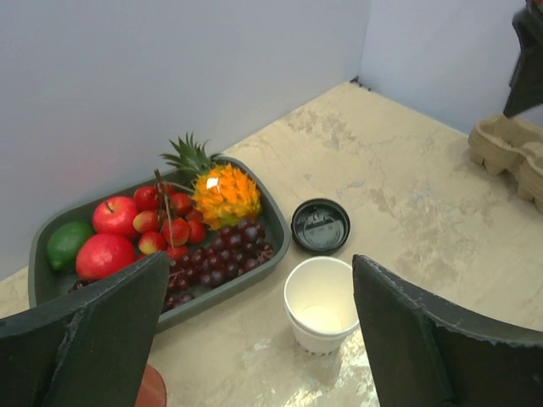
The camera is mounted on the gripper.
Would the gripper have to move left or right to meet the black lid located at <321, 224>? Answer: The answer is right.
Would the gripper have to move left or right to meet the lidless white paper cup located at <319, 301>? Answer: The answer is right.
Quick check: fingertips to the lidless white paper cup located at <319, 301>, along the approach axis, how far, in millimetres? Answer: Close to 119 mm.
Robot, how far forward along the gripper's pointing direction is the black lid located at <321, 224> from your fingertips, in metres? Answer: 0.260 m more.
